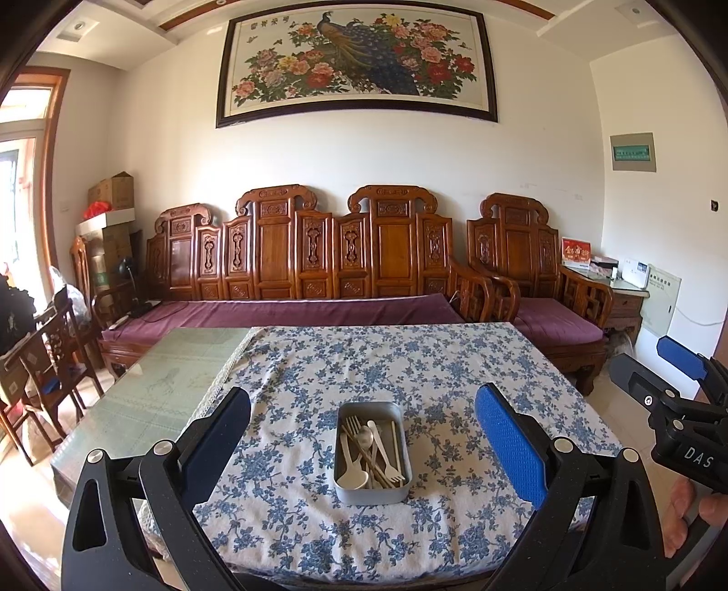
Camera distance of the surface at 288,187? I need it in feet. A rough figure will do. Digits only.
5
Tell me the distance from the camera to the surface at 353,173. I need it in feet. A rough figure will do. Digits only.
5
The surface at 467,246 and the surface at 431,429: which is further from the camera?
surface at 467,246
